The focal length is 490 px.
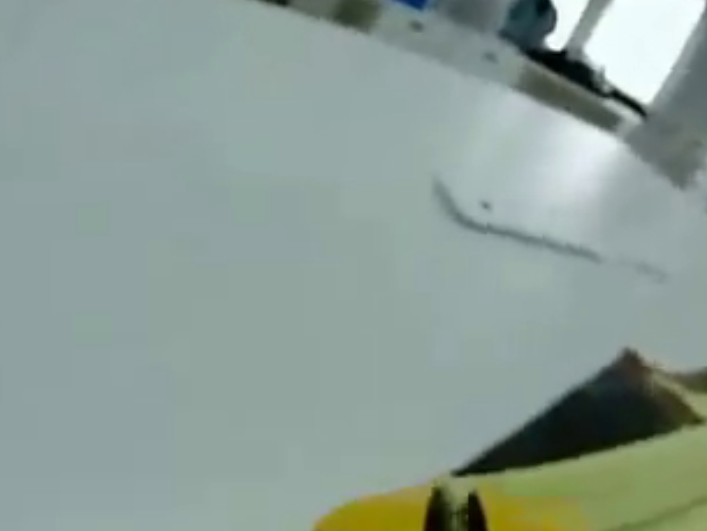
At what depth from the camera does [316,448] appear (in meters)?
0.137

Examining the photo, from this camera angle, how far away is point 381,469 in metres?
0.138

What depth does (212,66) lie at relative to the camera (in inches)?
14.75

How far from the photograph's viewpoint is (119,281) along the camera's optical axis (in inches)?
6.36

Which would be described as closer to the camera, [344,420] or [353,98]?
[344,420]

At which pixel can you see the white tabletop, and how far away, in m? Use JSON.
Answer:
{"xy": [38, 246], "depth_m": 0.158}

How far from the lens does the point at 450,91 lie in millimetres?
627

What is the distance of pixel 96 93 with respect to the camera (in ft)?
0.881

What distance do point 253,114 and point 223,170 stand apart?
9.0 centimetres

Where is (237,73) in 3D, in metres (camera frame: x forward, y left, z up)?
(0.381, 0.101, 0.157)

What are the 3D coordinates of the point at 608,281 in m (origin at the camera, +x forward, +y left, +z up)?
(0.308, -0.175, -0.011)

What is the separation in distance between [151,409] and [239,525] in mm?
41

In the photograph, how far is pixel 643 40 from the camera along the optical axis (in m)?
4.228

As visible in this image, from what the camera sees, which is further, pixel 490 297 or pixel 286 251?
pixel 490 297

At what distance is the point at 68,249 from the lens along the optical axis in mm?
163

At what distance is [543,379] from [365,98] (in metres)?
0.333

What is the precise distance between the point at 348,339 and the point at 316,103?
0.855ft

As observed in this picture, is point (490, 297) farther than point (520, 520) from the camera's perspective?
Yes

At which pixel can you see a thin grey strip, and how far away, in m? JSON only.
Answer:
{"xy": [562, 244], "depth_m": 0.323}
